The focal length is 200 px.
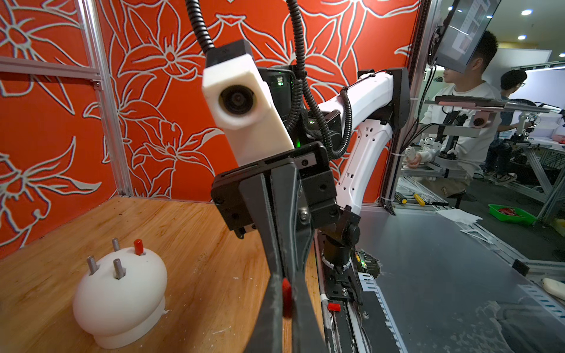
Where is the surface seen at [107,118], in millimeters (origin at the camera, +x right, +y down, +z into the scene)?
(-646, -175, 715)

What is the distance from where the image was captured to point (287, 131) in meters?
0.162

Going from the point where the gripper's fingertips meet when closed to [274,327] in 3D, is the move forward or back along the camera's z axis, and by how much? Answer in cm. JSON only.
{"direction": "back", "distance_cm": 3.0}

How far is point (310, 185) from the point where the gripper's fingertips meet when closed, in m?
0.082

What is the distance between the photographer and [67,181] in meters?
0.607

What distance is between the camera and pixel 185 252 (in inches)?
19.57

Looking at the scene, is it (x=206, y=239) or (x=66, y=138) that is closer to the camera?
(x=206, y=239)

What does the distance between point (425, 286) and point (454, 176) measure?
1017mm

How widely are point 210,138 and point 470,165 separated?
4.623ft

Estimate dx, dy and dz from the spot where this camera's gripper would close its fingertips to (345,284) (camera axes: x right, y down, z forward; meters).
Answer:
(0.127, 0.176, 0.327)

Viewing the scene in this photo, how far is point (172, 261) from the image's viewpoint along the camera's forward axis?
1.530ft

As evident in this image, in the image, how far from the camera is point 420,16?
0.588 metres

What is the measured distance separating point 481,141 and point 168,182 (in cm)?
158.2

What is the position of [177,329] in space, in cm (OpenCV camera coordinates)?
(-18.3, 25.2, 33.5)

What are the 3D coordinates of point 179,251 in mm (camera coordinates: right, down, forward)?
(-270, 191, 499)

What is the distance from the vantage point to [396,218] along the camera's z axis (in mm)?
693

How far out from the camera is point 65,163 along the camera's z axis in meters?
0.602

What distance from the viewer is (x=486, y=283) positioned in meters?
0.458

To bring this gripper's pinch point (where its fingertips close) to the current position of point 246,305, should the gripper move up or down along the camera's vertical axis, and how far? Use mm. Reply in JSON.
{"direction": "down", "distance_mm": 191}

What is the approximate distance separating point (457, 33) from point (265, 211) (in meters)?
0.690

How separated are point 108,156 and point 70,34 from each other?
364 mm

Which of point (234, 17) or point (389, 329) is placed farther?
point (234, 17)

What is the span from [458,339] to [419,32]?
71.6 centimetres

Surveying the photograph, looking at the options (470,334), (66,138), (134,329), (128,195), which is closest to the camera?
(134,329)

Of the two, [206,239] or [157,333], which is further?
[206,239]

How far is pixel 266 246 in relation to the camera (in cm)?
10.8

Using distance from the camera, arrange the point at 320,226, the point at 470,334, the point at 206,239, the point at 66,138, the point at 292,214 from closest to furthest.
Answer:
the point at 292,214, the point at 320,226, the point at 470,334, the point at 206,239, the point at 66,138
